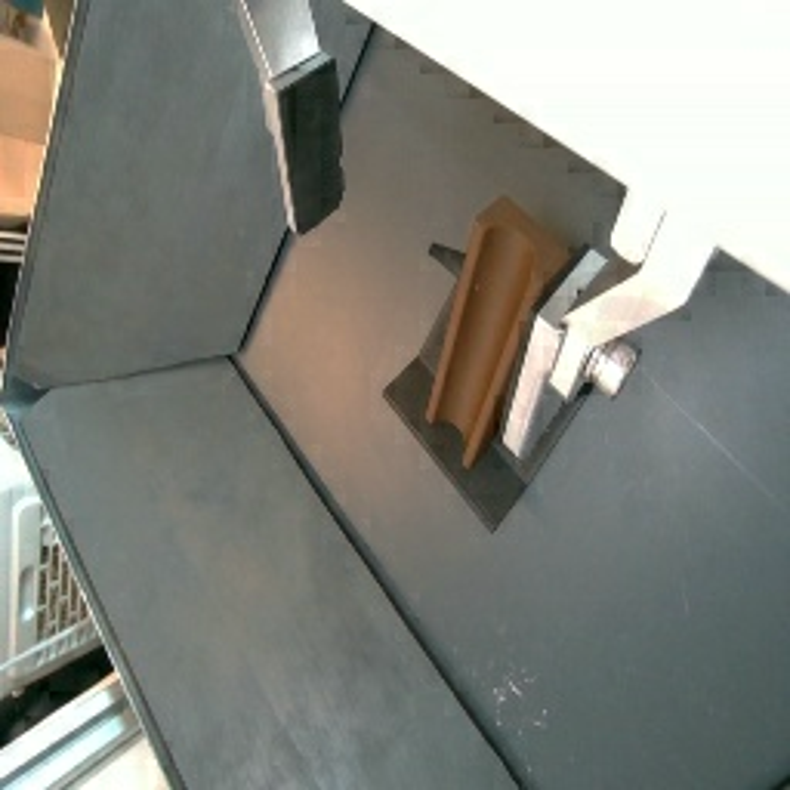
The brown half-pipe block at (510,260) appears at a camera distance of 27.1 cm.
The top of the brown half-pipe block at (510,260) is 11.6 cm above the tabletop.
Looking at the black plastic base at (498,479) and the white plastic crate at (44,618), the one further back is the white plastic crate.
